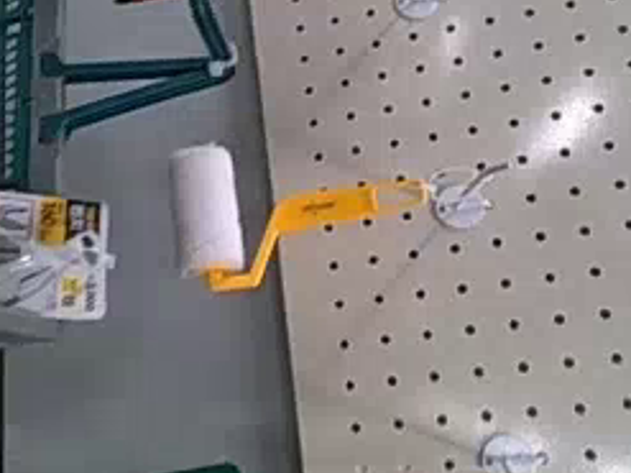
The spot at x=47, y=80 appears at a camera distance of 12.7 inches.
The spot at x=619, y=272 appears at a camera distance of 15.8 inches.
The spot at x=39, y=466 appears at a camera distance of 16.9 inches.
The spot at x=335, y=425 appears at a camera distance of 15.4 inches.
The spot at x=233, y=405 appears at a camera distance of 17.0 inches.
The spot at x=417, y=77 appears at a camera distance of 17.5 inches.
